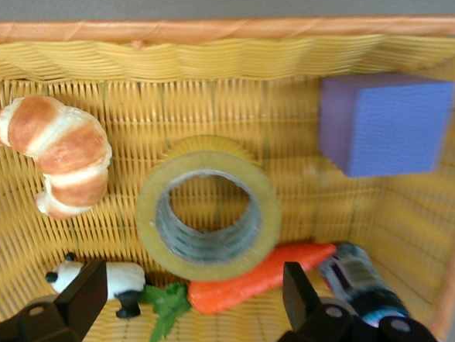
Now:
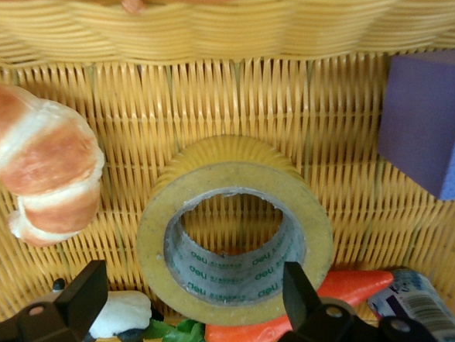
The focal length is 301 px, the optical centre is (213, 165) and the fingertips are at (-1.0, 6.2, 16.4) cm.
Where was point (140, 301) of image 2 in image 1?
[136, 270]
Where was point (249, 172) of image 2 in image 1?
[218, 159]
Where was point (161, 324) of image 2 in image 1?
[152, 289]
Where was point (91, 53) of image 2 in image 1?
[104, 73]
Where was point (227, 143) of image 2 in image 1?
[204, 140]
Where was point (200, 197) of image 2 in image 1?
[182, 177]
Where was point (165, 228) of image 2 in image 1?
[157, 201]
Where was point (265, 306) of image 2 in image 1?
[232, 265]
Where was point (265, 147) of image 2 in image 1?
[231, 143]
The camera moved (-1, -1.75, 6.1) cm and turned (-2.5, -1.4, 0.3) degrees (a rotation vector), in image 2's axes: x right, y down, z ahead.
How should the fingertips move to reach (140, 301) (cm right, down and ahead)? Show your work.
In image 1: (136, 270)
Lens distortion: small
Without the rotation = (136, 270) rotated by (2.5, 1.4, -0.3) degrees = (145, 255)
Shift in y = 255 − 301 = -46 px
Pixels from centre = 255 − 165 = 90 px
Depth = (focal length × move down − pixels from centre × move ahead) / shift = (301 × (-1.75) − 90 × 6.1) / (-46) = (-526.75 − 549) / (-46) = -1075.75 / (-46) = 23.4 cm
Right of the camera = (x − centre x) × depth / focal length = (140 − 213) × 23.4 / 301 = -5.7 cm
Down from the camera = (y − centre y) × depth / focal length = (301 − 165) × 23.4 / 301 = 10.6 cm
Offset = (right, down, depth) − fingertips = (-5.7, 10.6, 23.4) − (-1.0, 6.2, 16.4) = (-4.7, 4.4, 7.0) cm
Between the fingers? no
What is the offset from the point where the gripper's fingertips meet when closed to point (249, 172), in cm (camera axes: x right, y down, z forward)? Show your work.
In image 1: (218, 159)
Lens distortion: small
Without the rotation = (218, 159) rotated by (2.5, 1.4, -0.3) degrees = (225, 146)
Shift in y = 146 − 172 = -26 px
Pixels from centre = 146 − 165 = -19 px
Depth = (focal length × move down − pixels from centre × move ahead) / shift = (301 × (-1.75) − (-19) × 6.1) / (-26) = (-526.75 − (-115.9)) / (-26) = -410.85 / (-26) = 15.8 cm
Right of the camera = (x − centre x) × depth / focal length = (249 − 213) × 15.8 / 301 = 1.9 cm
Down from the camera = (y − centre y) × depth / focal length = (172 − 165) × 15.8 / 301 = 0.4 cm
Offset = (right, down, depth) − fingertips = (1.9, 0.4, 15.8) − (-1.0, 6.2, 16.4) = (2.9, -5.8, -0.6) cm
Between the fingers? no
